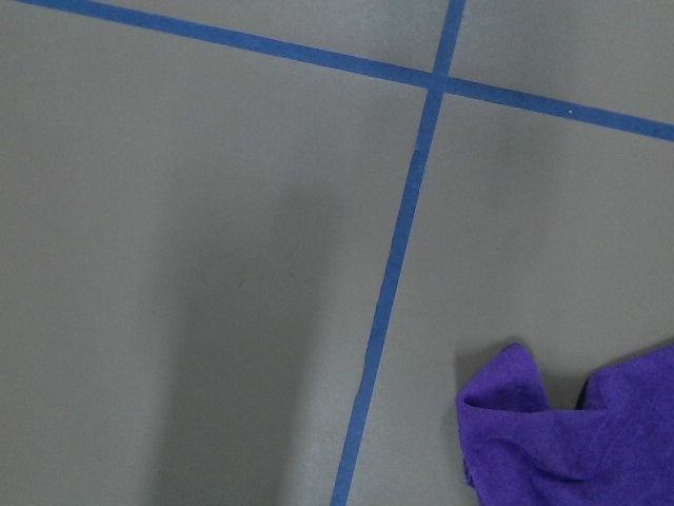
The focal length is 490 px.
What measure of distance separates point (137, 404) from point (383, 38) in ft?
0.93

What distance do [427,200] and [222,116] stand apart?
141 mm

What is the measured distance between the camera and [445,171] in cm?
30.6

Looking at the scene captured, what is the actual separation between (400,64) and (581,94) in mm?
114

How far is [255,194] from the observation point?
1.022 ft

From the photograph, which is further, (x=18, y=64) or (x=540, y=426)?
(x=18, y=64)

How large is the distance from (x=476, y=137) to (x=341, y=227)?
10.1 cm

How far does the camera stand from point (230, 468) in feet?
1.03

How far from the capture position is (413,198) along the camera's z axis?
307 millimetres

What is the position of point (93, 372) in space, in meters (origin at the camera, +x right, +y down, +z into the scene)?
(-0.160, 0.079, 0.317)

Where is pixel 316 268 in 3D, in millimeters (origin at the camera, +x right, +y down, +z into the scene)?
(-14, 11, 310)

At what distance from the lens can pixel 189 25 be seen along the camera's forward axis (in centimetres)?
31.1

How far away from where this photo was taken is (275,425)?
0.31m

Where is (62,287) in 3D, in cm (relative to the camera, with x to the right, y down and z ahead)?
(-18.0, 2.3, 31.8)

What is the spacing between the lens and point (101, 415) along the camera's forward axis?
318 millimetres

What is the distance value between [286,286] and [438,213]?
0.11 metres

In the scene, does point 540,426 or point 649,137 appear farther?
point 649,137

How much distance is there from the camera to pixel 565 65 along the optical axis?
0.30 metres

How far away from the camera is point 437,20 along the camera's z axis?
0.30m

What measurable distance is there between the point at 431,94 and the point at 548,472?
0.24m
